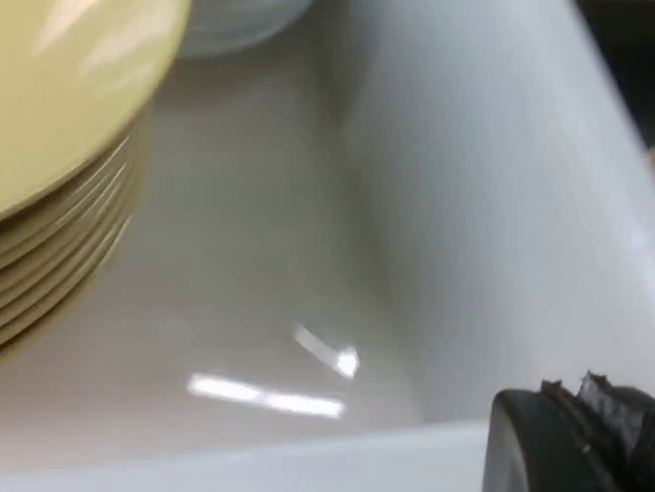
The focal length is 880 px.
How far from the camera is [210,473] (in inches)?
7.88

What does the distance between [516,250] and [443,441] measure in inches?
3.79

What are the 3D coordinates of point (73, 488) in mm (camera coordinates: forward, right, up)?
(190, -56, -53)

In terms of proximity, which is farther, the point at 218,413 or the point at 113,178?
the point at 218,413

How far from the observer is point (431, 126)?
1.123 feet

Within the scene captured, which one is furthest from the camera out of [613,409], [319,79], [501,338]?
[319,79]

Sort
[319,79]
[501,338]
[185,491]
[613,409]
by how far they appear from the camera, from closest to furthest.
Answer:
1. [613,409]
2. [185,491]
3. [501,338]
4. [319,79]

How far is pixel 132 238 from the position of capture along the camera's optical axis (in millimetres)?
390

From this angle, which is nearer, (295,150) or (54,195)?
(54,195)

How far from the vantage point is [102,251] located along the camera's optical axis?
0.259 m

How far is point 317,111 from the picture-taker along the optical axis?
43.9 cm

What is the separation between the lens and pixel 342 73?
413 millimetres

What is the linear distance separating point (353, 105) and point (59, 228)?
8.19 inches

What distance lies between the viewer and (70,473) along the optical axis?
0.193m

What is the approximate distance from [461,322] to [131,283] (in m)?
0.143

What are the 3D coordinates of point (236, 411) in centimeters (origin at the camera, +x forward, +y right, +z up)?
(36.4, -3.8, -6.9)

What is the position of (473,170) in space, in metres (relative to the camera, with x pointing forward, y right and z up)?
(0.318, 0.051, 0.027)

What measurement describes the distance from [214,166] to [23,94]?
0.181m

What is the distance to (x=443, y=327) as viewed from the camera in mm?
343

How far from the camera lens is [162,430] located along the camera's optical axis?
0.351m

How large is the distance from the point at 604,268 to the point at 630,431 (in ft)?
0.573

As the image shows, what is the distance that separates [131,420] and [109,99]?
174 millimetres

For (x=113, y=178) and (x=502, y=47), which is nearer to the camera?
(x=113, y=178)
